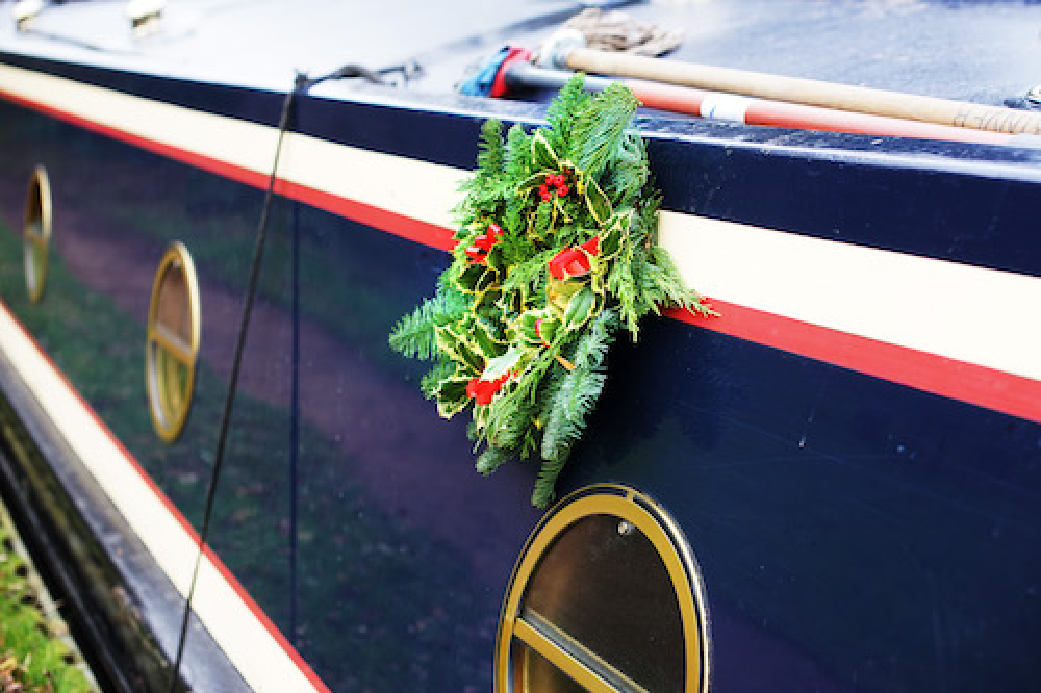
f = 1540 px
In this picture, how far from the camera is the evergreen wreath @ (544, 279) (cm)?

Looks like 180.4 centimeters.

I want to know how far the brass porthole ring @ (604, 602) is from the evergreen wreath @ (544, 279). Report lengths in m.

roughly 0.393 meters

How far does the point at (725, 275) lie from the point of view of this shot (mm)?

Depth: 1680 millimeters.

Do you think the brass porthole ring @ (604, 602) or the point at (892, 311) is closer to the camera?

The point at (892, 311) is closest.

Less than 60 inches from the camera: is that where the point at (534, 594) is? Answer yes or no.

no

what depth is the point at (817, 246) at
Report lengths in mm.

Close to 1575 millimeters.

